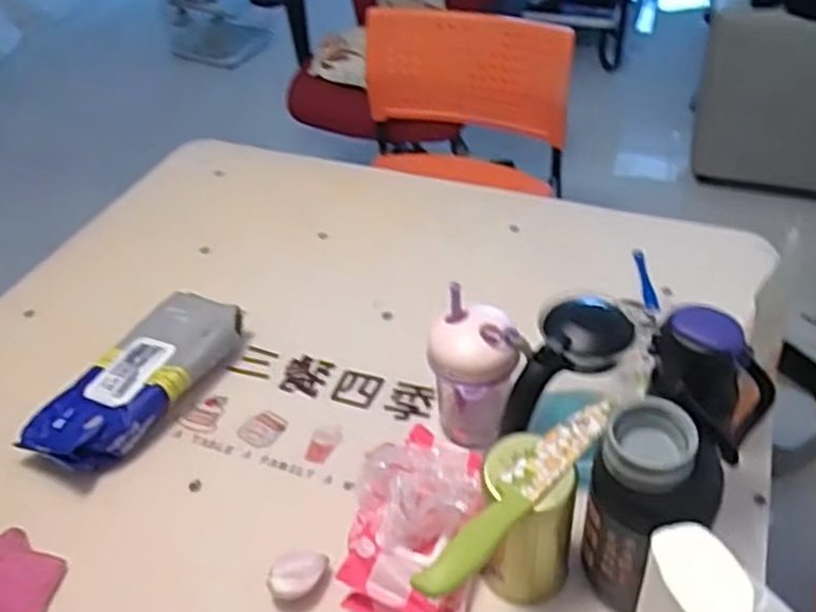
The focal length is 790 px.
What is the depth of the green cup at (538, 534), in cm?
71.4
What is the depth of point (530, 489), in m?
0.64
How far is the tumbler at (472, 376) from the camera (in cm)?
84.4
